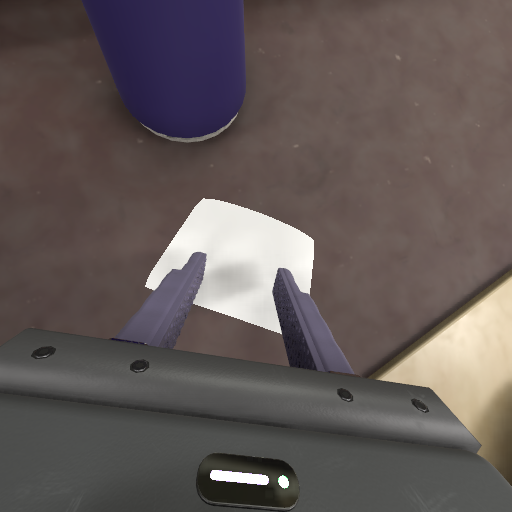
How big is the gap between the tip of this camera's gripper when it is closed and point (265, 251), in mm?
44

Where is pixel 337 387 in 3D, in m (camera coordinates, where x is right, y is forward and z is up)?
(0.025, 0.073, -0.040)

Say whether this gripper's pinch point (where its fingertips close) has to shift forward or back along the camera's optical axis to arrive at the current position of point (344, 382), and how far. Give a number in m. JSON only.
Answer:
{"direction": "back", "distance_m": 0.132}

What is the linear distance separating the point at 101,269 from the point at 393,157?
0.322 m

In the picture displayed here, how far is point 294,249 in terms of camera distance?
0.243 meters

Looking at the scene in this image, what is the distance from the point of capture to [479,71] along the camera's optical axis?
29.9 cm

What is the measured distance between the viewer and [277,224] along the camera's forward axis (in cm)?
24.4

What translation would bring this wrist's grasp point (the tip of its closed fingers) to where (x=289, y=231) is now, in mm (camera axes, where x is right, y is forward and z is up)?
(47, 38, 40)

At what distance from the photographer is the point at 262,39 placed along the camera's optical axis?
267 millimetres

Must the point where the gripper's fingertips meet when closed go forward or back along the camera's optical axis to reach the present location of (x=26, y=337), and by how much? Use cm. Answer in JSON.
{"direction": "back", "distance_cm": 14.2}

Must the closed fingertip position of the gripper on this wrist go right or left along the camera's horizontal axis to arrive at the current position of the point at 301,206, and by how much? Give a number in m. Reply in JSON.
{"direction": "right", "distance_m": 0.060}

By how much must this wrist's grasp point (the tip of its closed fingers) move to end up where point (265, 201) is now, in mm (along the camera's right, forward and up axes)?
(23, 39, 70)

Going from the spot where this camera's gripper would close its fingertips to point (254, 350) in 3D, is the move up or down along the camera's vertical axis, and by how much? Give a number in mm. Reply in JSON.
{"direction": "down", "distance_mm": 74}

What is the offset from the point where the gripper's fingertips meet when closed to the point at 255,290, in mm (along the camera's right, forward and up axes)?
(13, 27, -18)

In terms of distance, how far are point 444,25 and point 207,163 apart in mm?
347

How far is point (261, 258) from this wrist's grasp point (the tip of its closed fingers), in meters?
0.038

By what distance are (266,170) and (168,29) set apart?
0.132 m

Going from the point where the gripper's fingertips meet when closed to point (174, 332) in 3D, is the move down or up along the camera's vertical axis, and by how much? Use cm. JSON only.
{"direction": "down", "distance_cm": 2.2}

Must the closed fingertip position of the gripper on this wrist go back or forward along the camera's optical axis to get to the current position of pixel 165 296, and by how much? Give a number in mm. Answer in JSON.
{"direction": "back", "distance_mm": 87}

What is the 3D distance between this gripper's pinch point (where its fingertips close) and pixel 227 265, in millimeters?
30
